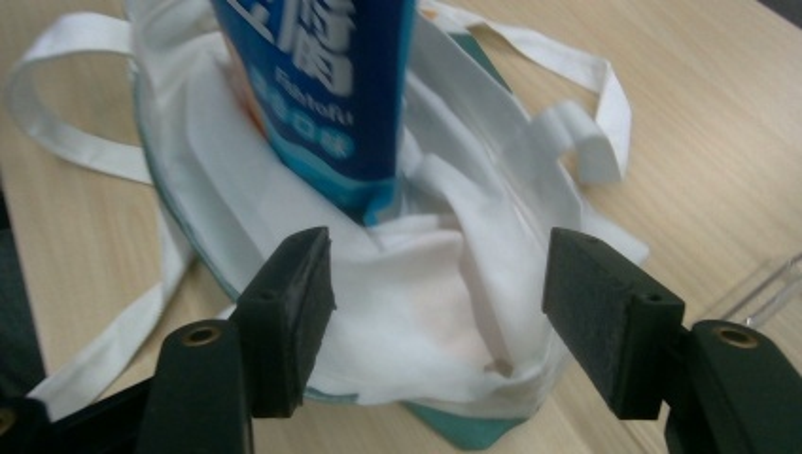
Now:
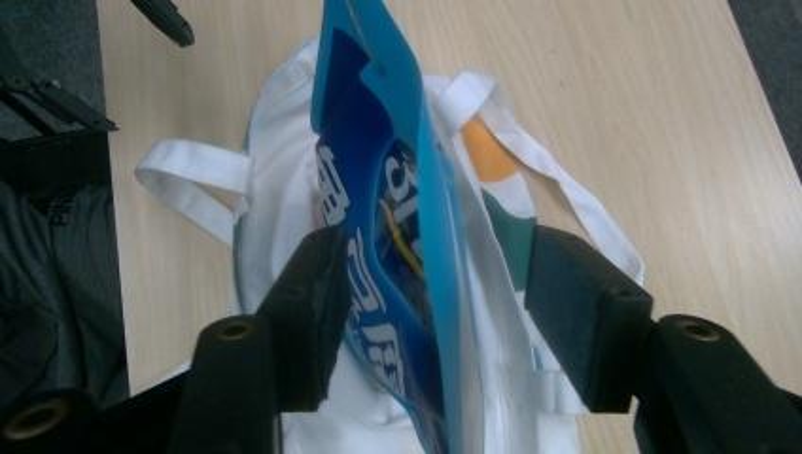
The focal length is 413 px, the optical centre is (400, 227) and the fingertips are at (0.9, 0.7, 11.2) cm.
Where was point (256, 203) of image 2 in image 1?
[155, 85]
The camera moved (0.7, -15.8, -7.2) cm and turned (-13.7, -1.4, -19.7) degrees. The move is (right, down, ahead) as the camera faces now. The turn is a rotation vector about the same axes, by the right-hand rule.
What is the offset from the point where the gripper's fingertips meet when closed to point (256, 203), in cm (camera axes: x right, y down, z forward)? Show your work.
In image 1: (155, 85)
Lens distortion: small
With the camera's turn undone = (155, 85) rotated by (13.7, 1.4, 19.7) degrees = (222, -121)
Shift in y = -121 - 203 = -324 px
Pixels from centre = -121 - 227 = -348 px
Depth = (focal length · move down - pixels from centre · move ahead) / shift = (413 · (-15.8) - (-348) · (-7.2)) / (-324) = (-6525.4 - 2505.6) / (-324) = -9031 / (-324) = 27.9 cm
Right of the camera = (x - centre x) · depth / focal length = (256 - 400) · 27.9 / 413 = -9.7 cm
Down from the camera = (y - centre y) · depth / focal length = (203 - 227) · 27.9 / 413 = -1.6 cm
Offset = (right, down, depth) - fingertips = (-9.7, -1.6, 27.9) - (0.9, 0.7, 11.2) = (-10.6, -2.3, 16.7) cm
Between the fingers? no
